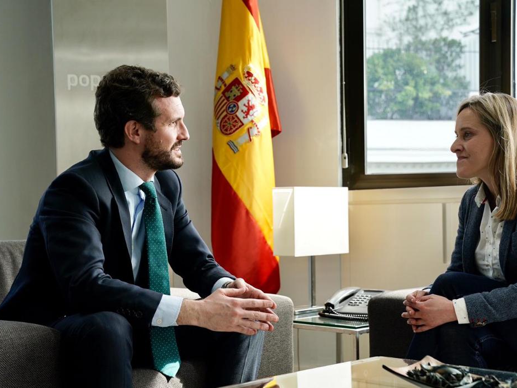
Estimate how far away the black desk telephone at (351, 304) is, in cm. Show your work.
Edges: (318, 314), (383, 291)
True span across the view: about 27.0 cm
Apparent span = sqrt((383 - 318)^2 + (314 - 291)^2) = 69 px
Focal length: about 710 px
Distance = focal length * true span / apparent span = 710 * 27.0 / 69 = 277.8 cm
